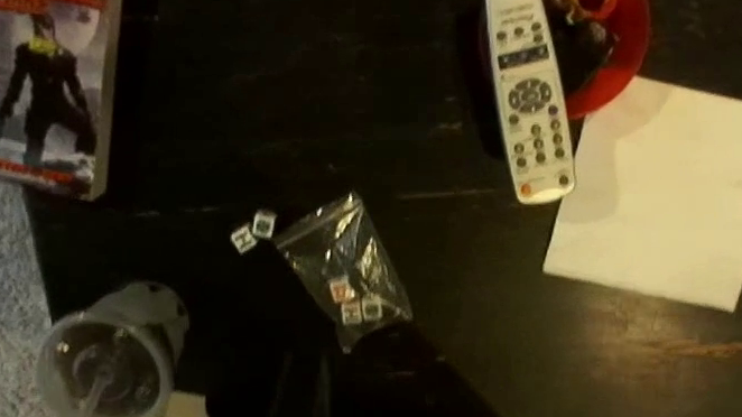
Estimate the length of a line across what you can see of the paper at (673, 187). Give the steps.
True span ≈ 16.8 cm
Endpoints: (644, 293), (701, 91)
Apparent span = sqrt((701 - 644)^2 + (293 - 91)^2) = 210 px
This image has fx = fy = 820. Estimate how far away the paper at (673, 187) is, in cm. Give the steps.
Depth = focal length * true span / apparent span = 820 * 16.8 / 210 = 65.6 cm
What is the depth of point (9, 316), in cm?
117.6
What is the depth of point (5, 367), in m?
1.20
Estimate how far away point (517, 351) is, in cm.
71.4
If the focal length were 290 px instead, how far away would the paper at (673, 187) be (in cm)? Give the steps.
Depth = focal length * true span / apparent span = 290 * 16.8 / 210 = 23.2 cm
